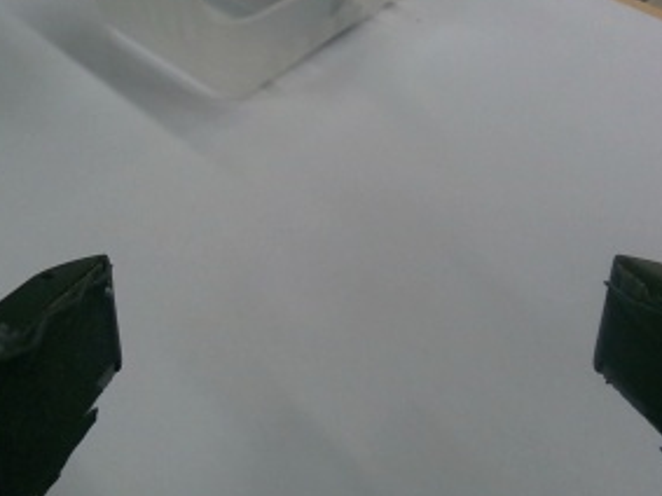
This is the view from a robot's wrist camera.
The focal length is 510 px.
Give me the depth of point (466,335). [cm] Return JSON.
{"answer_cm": 20.6}
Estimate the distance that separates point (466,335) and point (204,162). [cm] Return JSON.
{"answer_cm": 14.9}
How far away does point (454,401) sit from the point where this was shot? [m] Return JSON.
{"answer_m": 0.191}
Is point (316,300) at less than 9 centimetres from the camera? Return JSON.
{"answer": false}
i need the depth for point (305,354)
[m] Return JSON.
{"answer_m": 0.197}
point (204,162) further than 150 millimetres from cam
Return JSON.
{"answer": true}
